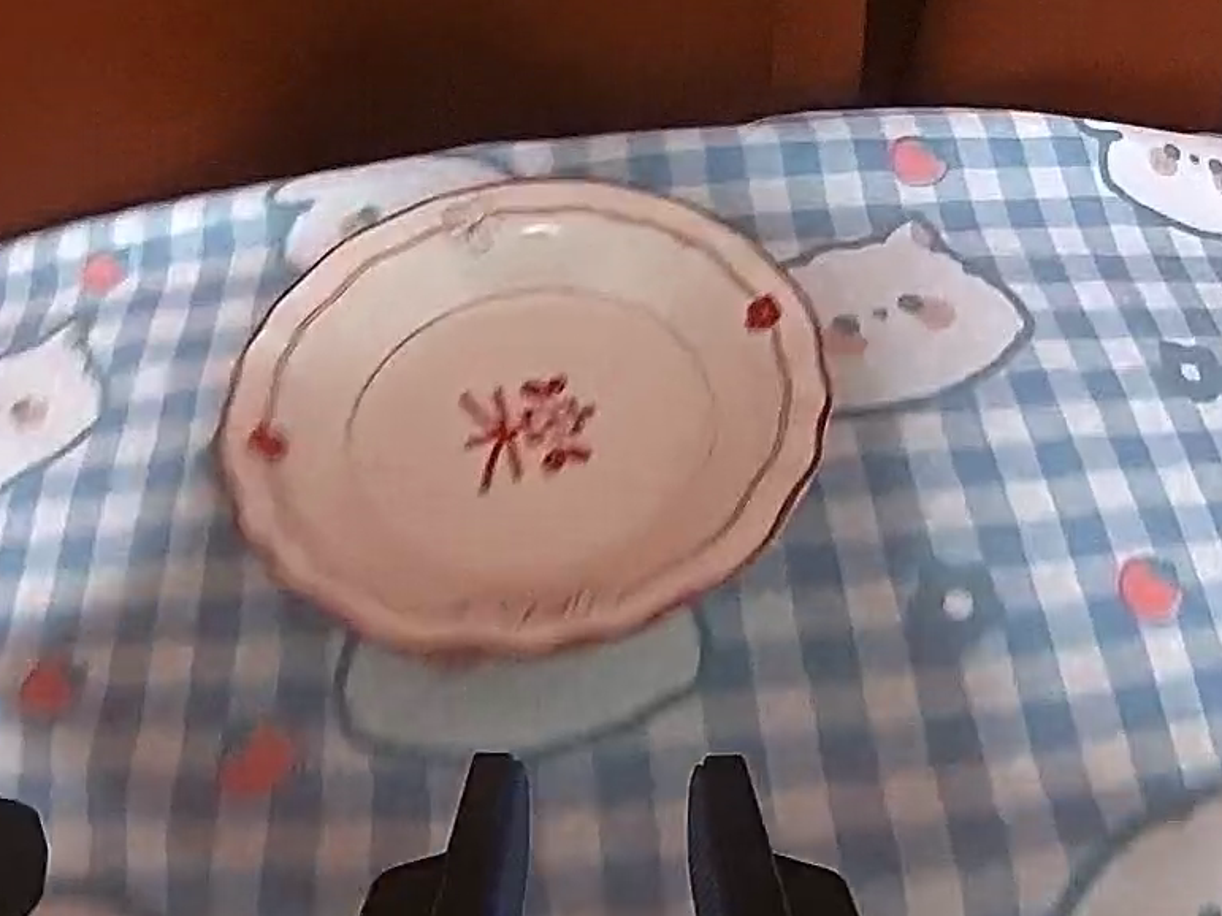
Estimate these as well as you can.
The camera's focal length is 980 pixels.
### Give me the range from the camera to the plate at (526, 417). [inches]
11.8 in or so.

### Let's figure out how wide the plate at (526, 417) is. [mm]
174 mm, roughly.

